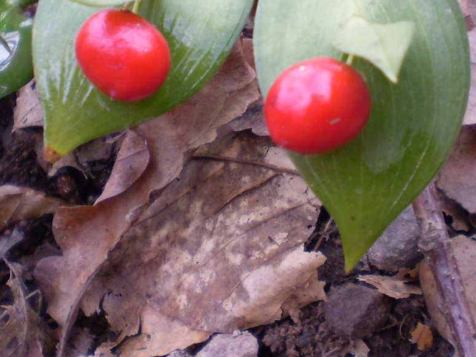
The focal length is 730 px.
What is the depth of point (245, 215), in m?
0.13
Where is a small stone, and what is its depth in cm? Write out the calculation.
Pixel: (396, 245)
Edges: (381, 269), (413, 210)
Apparent size = sqrt((413 - 381)^2 + (269 - 210)^2) = 67 px
Physical size: about 1.1 cm
Distance = focal length * physical size / apparent size = 730 * 1.1 / 67 = 12.0 cm
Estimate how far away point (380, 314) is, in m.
0.12
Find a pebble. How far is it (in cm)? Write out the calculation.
Pixel: (355, 310)
Edges: (325, 312), (388, 309)
Apparent size = sqrt((388 - 325)^2 + (312 - 309)^2) = 63 px
Physical size: about 1.1 cm
Distance = focal length * physical size / apparent size = 730 * 1.1 / 63 = 12.7 cm
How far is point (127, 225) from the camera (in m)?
0.13
